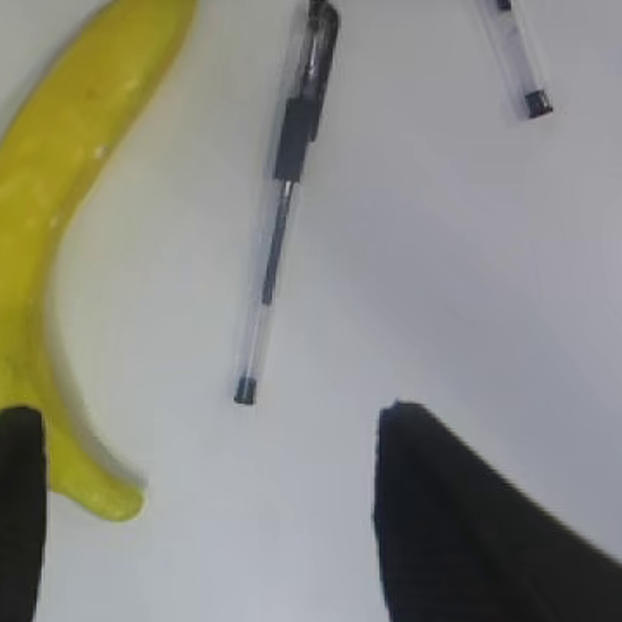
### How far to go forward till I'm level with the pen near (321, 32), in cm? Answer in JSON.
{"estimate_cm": 22}

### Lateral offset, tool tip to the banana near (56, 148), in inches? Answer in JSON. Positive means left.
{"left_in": 2}

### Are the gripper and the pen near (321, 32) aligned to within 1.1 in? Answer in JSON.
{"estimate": false}

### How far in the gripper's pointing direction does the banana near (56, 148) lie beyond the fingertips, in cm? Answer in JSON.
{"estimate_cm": 18}

